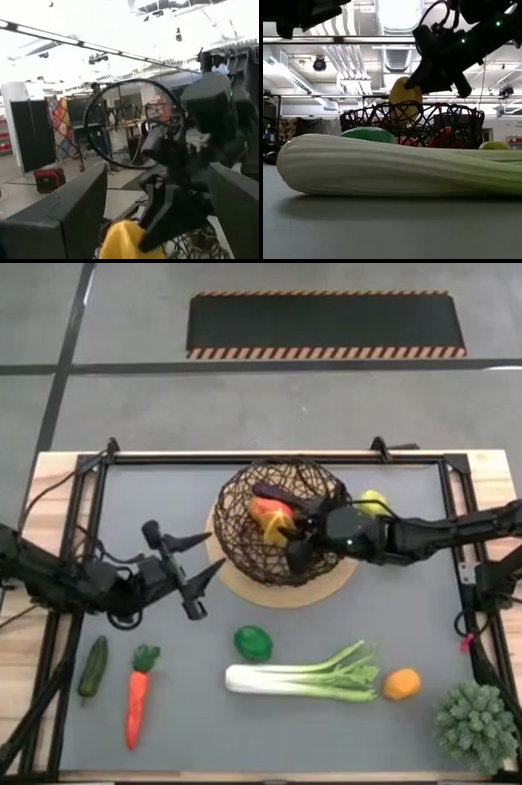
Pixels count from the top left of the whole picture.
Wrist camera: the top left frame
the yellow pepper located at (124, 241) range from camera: 25.3 centimetres
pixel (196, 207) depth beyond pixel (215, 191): 16.3 centimetres
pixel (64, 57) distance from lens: 506.9 centimetres
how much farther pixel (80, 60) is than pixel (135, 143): 80.3 centimetres
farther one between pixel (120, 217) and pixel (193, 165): Pixel (120, 217)
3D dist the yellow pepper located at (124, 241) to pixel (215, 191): 18.9 centimetres
